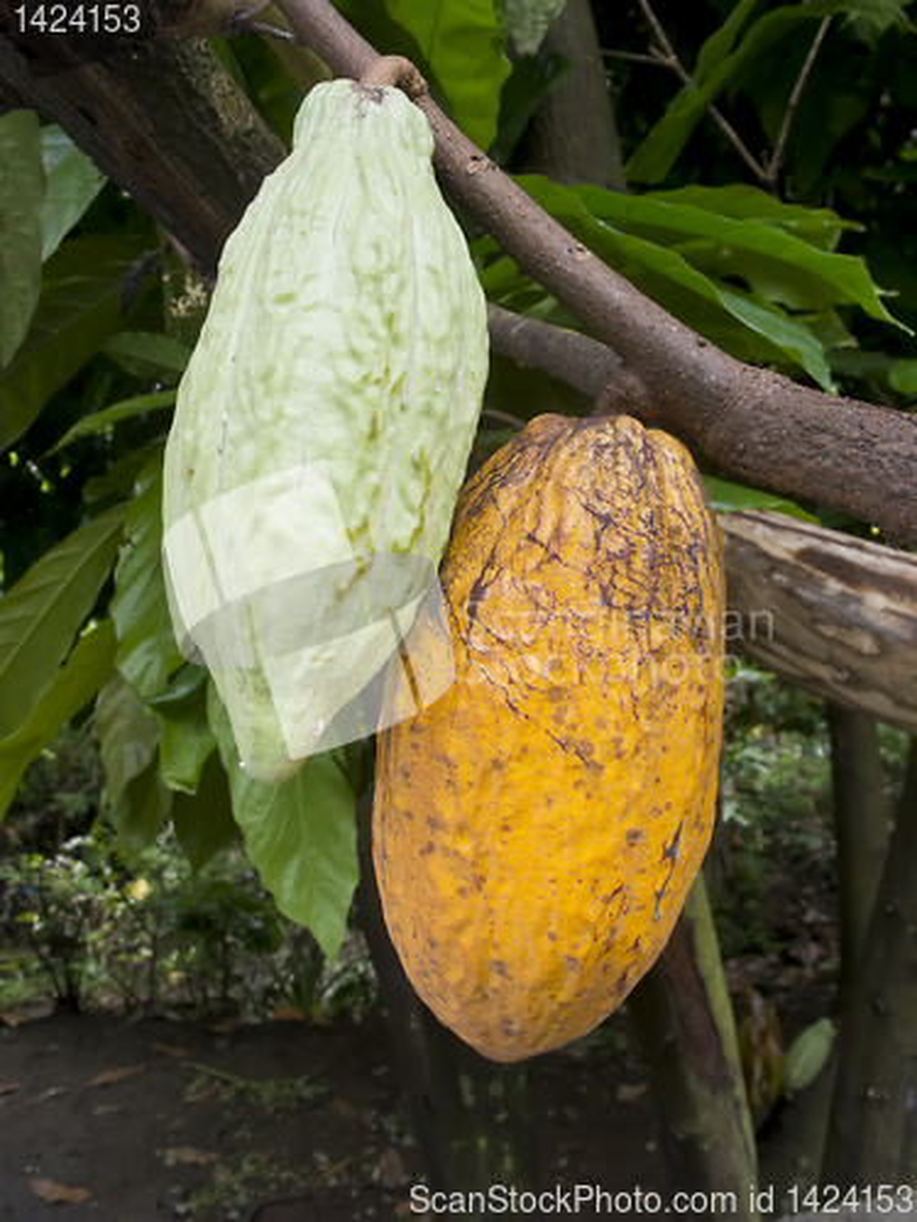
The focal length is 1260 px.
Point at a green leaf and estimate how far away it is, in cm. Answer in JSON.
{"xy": [678, 274], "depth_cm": 46.4}
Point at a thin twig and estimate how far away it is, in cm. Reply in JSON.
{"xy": [793, 106], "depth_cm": 76.4}
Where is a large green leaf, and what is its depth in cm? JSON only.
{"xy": [744, 245], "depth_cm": 48.7}
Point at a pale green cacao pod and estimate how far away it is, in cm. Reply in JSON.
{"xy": [321, 424], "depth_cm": 32.0}
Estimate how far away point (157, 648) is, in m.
0.509
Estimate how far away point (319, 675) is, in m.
0.324
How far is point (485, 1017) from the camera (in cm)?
36.7
